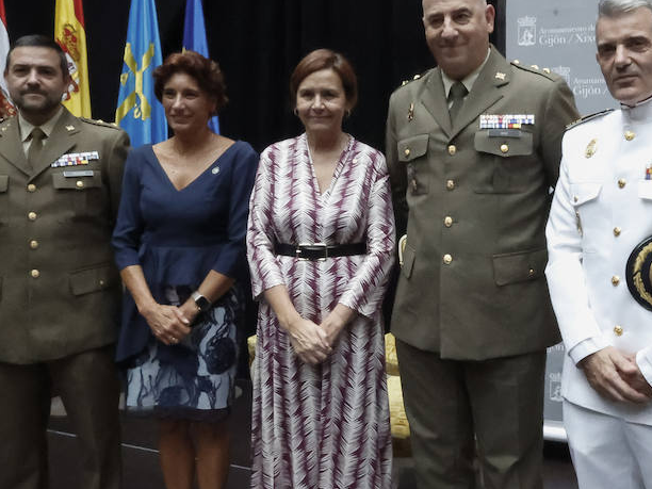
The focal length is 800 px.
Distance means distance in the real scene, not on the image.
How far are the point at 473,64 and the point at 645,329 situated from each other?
80 cm

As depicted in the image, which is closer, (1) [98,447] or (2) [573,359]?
(2) [573,359]

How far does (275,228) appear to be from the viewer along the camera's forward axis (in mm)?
2202

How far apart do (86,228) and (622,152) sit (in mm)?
1584

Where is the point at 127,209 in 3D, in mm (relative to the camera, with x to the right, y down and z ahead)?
(-583, -104, 2408)

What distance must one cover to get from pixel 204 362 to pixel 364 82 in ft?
7.59

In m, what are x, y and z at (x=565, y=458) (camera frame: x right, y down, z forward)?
(1.12, 1.00, 3.66)

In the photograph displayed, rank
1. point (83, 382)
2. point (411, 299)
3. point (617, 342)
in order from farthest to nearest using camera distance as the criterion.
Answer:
point (83, 382) → point (411, 299) → point (617, 342)

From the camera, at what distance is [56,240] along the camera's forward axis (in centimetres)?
243

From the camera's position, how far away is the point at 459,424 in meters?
2.06

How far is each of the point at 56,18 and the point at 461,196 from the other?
3.21 m

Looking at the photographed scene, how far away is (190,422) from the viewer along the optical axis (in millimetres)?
2498

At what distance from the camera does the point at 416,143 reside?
6.72 ft

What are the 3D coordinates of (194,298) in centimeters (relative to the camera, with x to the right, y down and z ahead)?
(-37, 16, 231)

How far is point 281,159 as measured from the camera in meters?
2.23

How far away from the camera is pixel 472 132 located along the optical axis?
1967 mm

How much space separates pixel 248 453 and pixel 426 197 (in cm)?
217

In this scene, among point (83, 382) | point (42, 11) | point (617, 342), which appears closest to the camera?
point (617, 342)

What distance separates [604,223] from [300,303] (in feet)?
2.73

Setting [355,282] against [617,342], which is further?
[355,282]

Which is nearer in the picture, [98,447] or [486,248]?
[486,248]

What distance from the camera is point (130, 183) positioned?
2403 mm

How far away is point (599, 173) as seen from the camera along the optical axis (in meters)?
1.71
